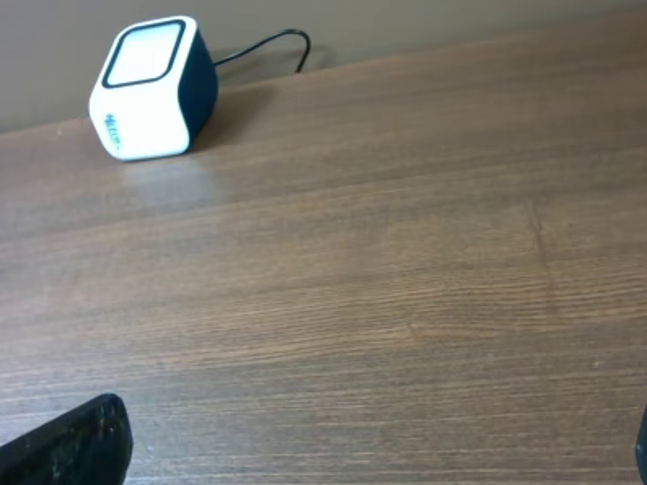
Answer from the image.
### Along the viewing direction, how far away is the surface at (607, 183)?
0.313 meters

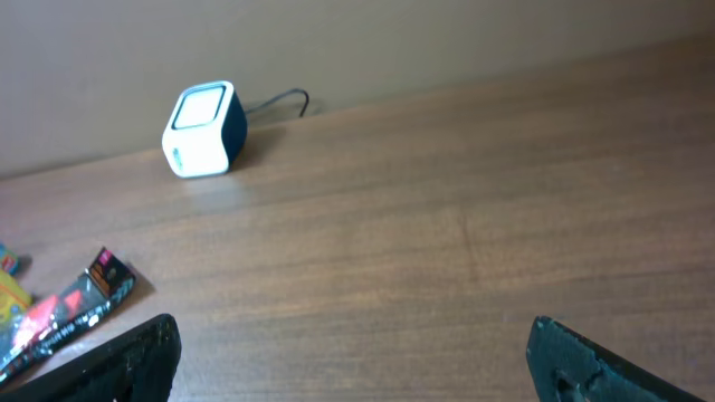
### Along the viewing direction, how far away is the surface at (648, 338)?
0.210 meters

